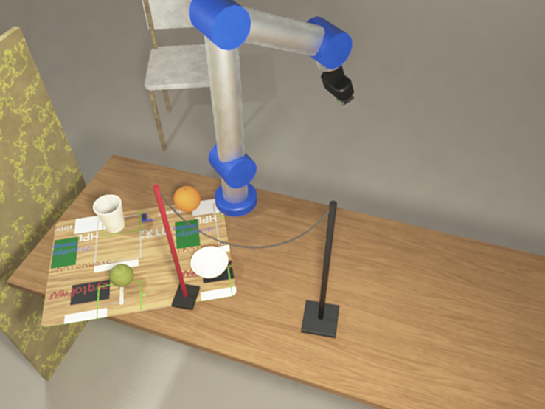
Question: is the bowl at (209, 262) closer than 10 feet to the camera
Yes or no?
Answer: Yes.

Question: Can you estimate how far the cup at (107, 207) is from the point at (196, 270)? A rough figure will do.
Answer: Roughly 1 foot.

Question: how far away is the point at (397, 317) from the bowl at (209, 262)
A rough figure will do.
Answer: Roughly 2 feet.

